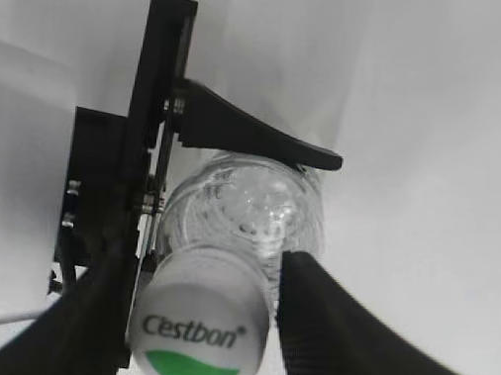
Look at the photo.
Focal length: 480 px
Operator: depth of the cap at column 198, row 339
No need to be exact.
Robot: 11 cm
